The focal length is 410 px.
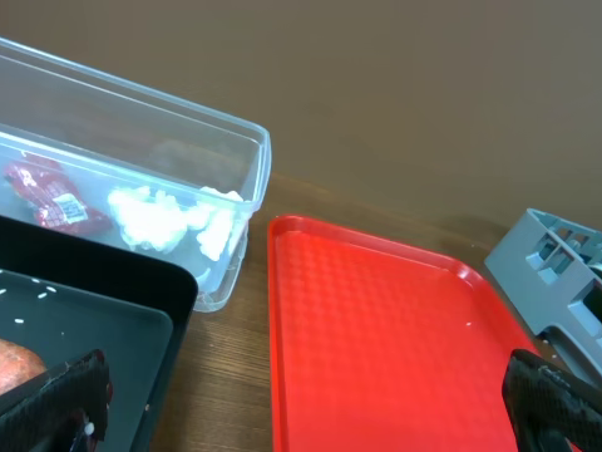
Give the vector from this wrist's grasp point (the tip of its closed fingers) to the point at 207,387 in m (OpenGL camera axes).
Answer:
(-0.065, -0.076, -0.182)

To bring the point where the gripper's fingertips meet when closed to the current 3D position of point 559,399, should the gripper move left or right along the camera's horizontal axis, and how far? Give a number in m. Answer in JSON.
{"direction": "right", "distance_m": 0.047}

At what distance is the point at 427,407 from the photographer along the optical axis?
328mm

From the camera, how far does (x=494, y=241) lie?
0.682m

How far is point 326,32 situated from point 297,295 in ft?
1.138

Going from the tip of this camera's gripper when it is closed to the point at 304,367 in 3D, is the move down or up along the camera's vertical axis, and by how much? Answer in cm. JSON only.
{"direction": "down", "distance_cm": 7.7}

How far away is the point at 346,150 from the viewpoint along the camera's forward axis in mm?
605

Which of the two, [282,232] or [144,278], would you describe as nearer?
[144,278]

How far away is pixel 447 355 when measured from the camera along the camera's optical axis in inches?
15.44

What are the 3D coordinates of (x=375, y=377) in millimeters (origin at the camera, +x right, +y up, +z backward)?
(62, -126, -336)

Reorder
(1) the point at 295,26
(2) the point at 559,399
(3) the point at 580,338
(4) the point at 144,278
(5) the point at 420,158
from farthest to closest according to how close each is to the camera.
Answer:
(5) the point at 420,158
(1) the point at 295,26
(3) the point at 580,338
(4) the point at 144,278
(2) the point at 559,399

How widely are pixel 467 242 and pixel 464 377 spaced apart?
0.327 m

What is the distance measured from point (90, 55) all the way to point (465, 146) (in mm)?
538

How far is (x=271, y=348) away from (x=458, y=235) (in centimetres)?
45.6

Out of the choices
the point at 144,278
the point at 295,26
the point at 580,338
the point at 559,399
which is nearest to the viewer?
the point at 559,399

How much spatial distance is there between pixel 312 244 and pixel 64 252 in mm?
259

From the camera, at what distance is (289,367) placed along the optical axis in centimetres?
31.4

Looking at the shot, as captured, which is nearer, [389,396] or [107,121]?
[389,396]

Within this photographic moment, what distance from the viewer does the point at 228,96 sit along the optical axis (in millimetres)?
567

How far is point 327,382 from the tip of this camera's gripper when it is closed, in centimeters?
23.8

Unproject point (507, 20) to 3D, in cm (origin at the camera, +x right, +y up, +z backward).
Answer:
(26.5, 26.4, -51.3)

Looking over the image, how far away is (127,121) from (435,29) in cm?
39.6

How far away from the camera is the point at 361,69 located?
54.8 cm

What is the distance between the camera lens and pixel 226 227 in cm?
30.2

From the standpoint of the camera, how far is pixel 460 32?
1.712ft

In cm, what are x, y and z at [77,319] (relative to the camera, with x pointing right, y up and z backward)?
(-15.5, -6.5, -28.4)

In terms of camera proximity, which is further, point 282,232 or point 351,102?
point 351,102
